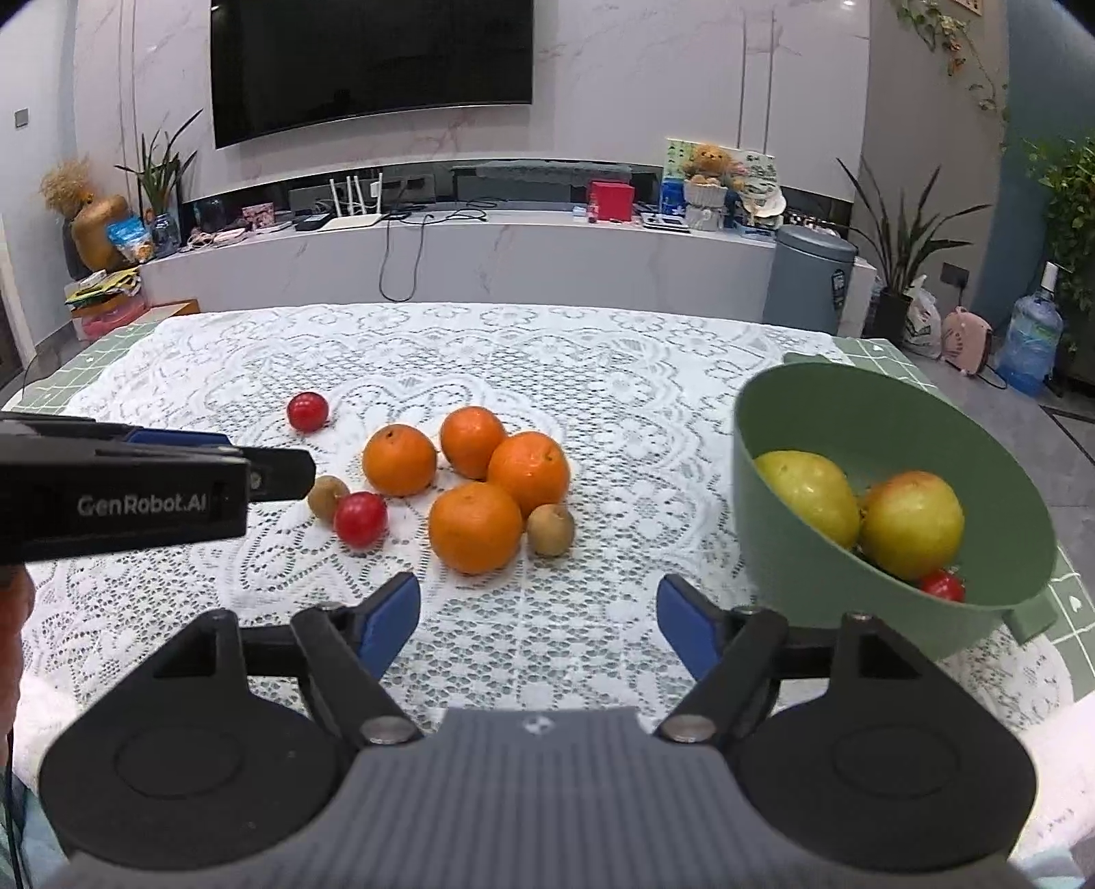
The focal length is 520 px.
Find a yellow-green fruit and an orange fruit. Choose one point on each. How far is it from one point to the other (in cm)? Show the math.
Yellow-green fruit: at (807, 483), depth ≈ 22.4 cm
Orange fruit: at (477, 523), depth ≈ 24.1 cm
Difference across the image ≈ 16.0 cm
Depth difference = 24.1 − 22.4 = 1.7 cm
Total distance = √(difference across the image² + depth difference²) = √(16.0² + 1.7²) = 16.1 cm
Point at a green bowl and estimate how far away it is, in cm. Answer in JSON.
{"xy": [872, 424], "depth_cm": 28.7}
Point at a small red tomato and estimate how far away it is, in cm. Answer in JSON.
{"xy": [359, 523], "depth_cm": 26.0}
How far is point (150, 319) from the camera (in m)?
1.534
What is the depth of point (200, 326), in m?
0.564
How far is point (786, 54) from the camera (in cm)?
119.6
